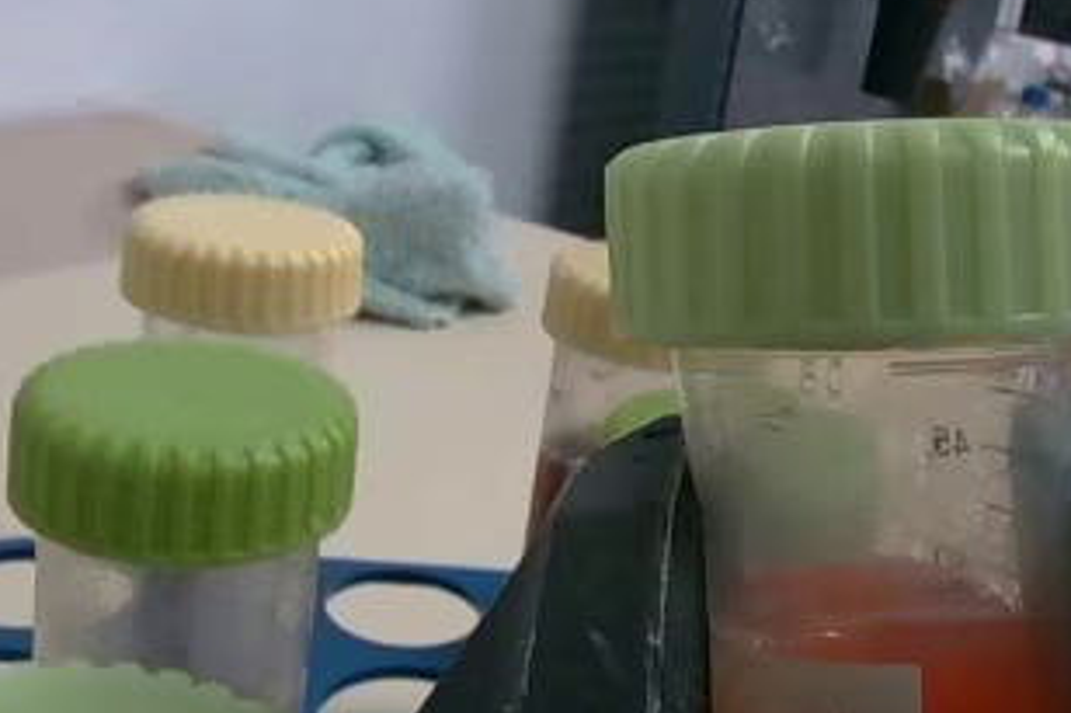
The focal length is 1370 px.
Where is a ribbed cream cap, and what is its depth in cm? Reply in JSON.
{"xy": [213, 262], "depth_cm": 19.2}
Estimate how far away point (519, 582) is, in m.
0.08
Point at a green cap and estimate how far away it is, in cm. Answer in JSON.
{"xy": [161, 453], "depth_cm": 13.1}
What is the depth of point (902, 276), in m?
0.07
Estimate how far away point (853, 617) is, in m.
0.08
